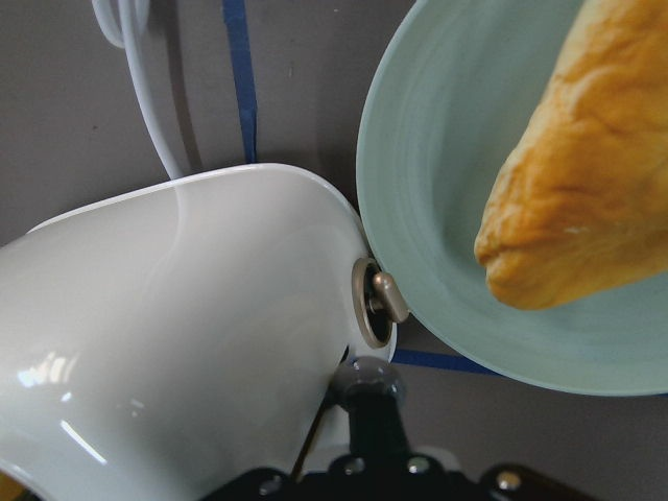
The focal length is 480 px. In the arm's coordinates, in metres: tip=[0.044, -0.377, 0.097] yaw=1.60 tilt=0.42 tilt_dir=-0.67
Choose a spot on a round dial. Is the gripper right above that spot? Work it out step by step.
Round dial: at (377, 304)
Going straight down, the gripper lands at: (407, 312)
Error right in the image ≈ -0.010 m
Error up in the image ≈ 0.016 m
Image right, in the arm's axes = (cos(yaw), sin(yaw)) = (cos(1.60), sin(1.60)) = (-0.029, 1.000)
Image up, in the arm's axes = (-sin(yaw), cos(yaw)) = (-1.000, -0.029)
Move = error right × image right + error up × image up = -0.010 × (-0.029, 1.000) + 0.016 × (-1.000, -0.029) = (-0.016, -0.010) m
New position = tip + move = (0.044, -0.377) + (-0.016, -0.010) = (0.028, -0.387) m
Length of the move = √((-0.016)² + (-0.010)²) = 0.019 m
Lined up (within 0.02 m)? 0.019 < 0.02, so yes
